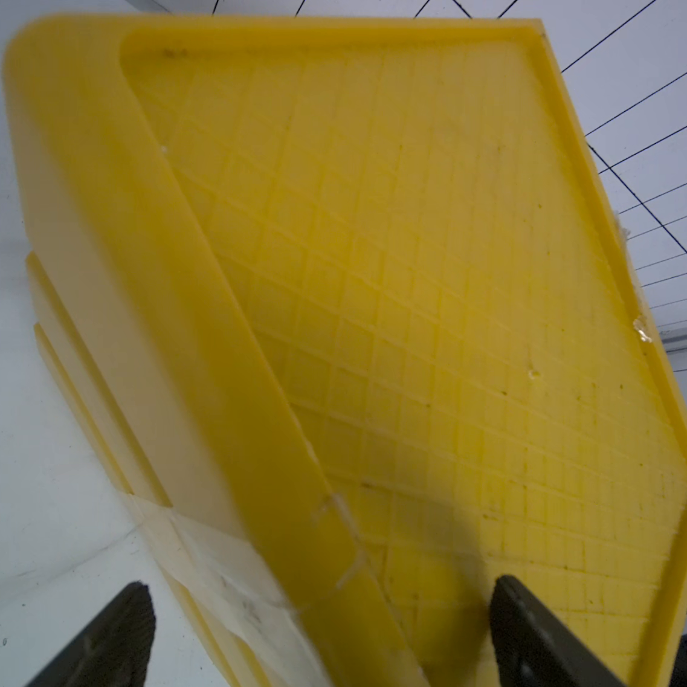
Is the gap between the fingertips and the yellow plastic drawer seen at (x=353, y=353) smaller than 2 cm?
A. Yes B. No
B. No
